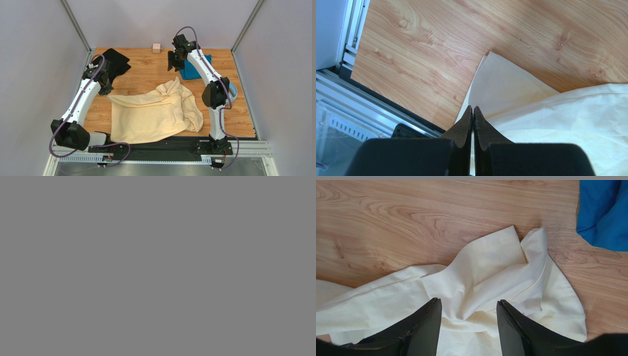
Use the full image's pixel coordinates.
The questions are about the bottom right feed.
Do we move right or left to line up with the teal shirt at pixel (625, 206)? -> right
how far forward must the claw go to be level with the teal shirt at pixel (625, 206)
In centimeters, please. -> 8.8
